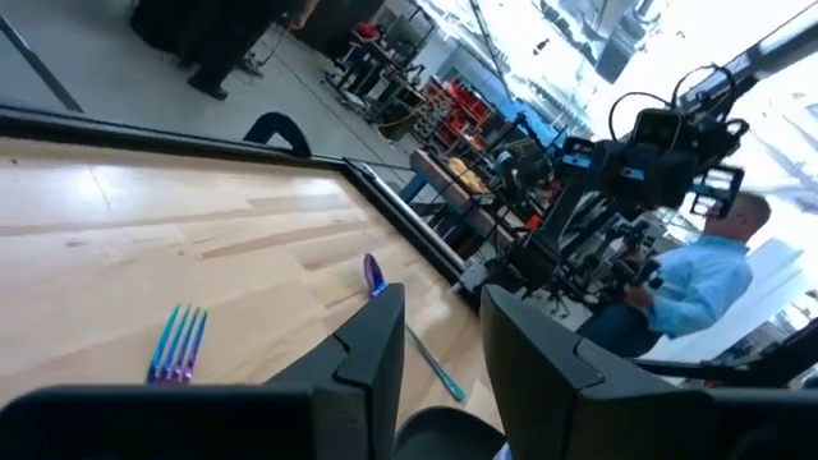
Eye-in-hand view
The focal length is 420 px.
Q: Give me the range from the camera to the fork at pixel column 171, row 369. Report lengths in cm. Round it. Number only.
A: 25
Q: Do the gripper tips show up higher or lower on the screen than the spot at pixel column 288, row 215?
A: lower
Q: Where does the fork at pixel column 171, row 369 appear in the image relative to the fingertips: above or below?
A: below
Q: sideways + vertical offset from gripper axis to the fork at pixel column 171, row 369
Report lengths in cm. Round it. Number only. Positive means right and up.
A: [-16, -11]
